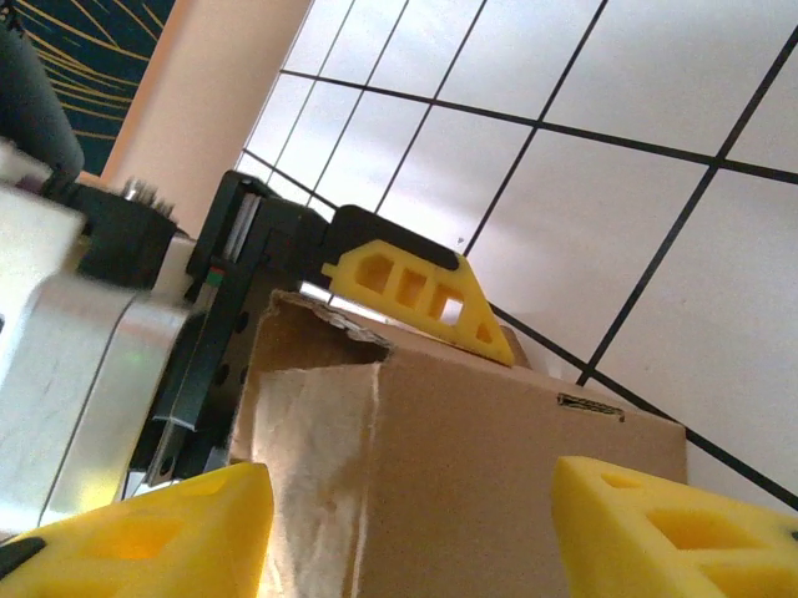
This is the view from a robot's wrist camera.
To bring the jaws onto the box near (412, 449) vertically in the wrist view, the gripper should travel 0.006 meters up.
